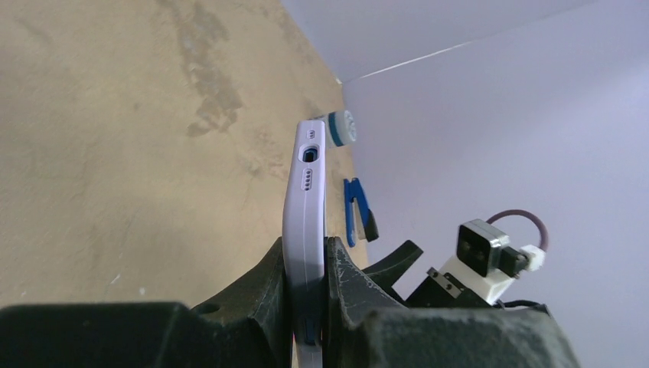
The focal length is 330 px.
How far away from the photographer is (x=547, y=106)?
0.737 meters

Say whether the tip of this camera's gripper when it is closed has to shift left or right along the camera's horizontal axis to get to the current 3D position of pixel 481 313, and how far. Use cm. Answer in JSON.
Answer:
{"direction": "right", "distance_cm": 2.3}

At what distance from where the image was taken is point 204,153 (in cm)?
31.3

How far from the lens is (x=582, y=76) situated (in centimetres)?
72.1

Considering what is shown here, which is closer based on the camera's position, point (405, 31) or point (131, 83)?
point (131, 83)

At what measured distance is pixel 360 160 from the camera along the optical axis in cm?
88.2

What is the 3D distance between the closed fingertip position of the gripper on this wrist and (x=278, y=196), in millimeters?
291

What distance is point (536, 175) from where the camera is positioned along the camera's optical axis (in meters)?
0.720

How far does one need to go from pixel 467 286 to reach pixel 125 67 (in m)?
0.345

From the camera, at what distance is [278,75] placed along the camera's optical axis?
513 millimetres

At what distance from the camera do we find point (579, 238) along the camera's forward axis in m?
0.671

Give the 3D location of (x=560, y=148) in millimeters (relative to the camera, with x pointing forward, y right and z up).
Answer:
(713, 506, 85)

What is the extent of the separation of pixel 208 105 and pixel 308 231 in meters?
0.282

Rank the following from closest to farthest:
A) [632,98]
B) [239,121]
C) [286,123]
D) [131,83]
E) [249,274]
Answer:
[249,274]
[131,83]
[239,121]
[286,123]
[632,98]

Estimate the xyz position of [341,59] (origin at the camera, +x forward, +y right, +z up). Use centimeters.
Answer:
(82.9, 3.1, 32.2)

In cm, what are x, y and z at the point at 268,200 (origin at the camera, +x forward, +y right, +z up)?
(40.8, -7.6, -1.6)

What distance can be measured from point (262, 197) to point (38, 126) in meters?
0.233

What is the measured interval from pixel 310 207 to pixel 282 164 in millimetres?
374

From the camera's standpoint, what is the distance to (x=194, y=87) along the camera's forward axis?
0.318 m

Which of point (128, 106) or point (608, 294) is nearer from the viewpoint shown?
point (128, 106)

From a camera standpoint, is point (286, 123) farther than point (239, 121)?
Yes

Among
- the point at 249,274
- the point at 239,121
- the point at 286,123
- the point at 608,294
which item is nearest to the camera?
the point at 249,274

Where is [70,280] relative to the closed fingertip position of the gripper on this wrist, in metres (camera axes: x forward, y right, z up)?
(0.035, -0.138, -0.027)

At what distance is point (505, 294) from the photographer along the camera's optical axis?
70.2cm

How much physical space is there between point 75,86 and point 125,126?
1.49 inches

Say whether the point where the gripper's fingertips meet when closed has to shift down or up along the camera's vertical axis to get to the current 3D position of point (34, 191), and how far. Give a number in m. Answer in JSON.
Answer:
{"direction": "up", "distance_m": 0.023}

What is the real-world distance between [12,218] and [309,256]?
0.556 ft
